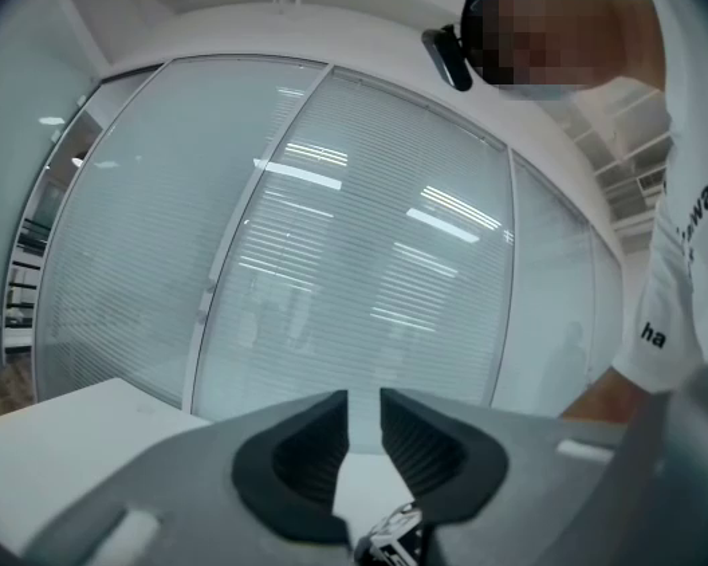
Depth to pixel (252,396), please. approx. 53.4 centimeters
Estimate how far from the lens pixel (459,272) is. approx. 76.8 centimeters
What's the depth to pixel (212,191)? approx. 59.1 centimeters
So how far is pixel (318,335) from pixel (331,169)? approx. 60.4 centimeters
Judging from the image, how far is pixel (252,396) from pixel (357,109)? approx. 124.4 centimeters
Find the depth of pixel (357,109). approx. 79.5 centimeters
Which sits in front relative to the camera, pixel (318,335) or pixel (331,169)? pixel (318,335)
